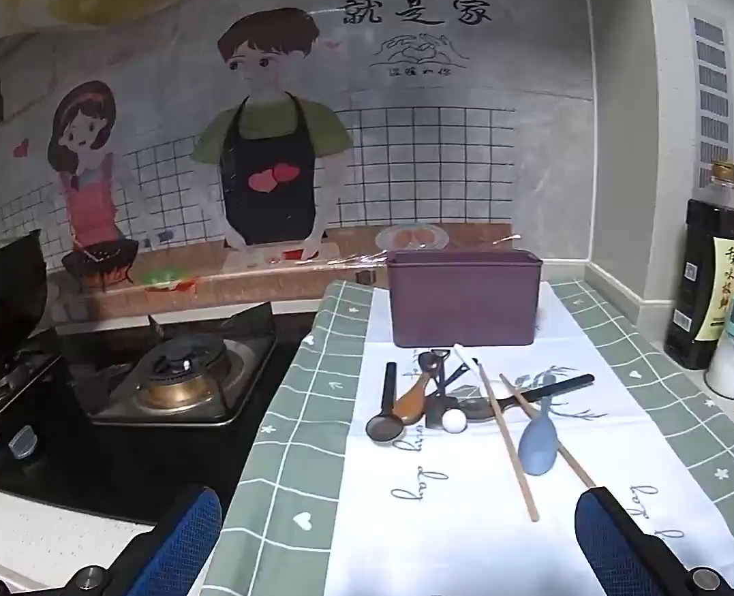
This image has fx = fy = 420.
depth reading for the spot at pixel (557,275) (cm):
68
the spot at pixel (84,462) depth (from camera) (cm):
34
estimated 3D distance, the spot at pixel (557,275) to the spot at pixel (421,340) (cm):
32
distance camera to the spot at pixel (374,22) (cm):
57
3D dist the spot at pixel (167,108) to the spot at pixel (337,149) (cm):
32
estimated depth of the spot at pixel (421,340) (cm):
52
